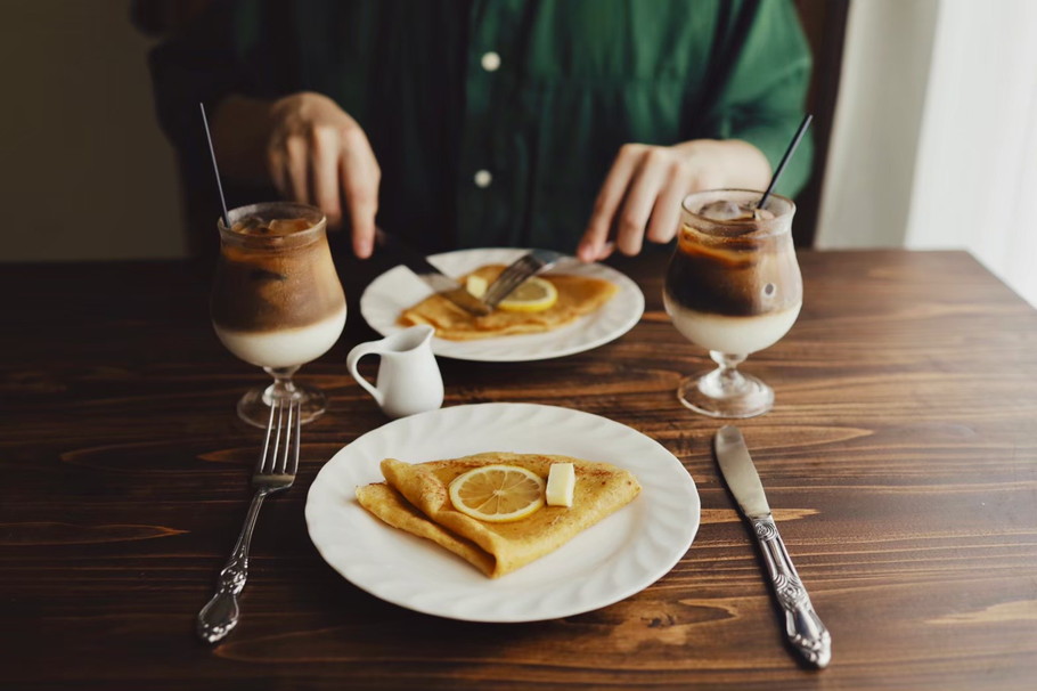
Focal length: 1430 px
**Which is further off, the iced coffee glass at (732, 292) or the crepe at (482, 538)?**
The iced coffee glass.

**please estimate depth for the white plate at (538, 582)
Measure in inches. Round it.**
31 inches.

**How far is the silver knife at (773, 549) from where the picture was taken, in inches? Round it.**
33 inches.

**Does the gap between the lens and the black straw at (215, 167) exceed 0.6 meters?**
Yes.

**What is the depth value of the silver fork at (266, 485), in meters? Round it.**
0.89 meters.

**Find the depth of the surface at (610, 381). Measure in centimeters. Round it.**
104 centimeters.

